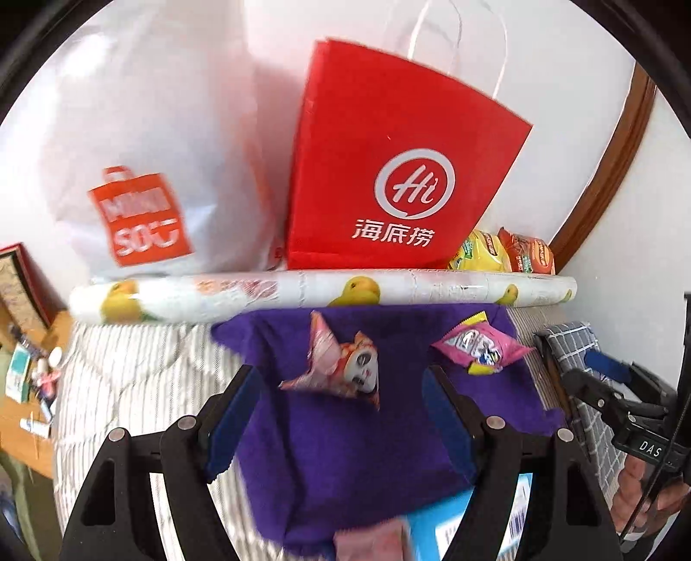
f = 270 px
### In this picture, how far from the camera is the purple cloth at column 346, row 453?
Maybe 21 cm.

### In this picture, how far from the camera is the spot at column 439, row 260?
Maybe 34 cm.

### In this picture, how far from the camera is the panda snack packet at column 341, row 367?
Maybe 21 cm.

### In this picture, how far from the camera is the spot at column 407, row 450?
Maybe 22 cm.

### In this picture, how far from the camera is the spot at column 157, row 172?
Maybe 14 cm.

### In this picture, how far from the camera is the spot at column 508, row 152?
Maybe 21 cm.

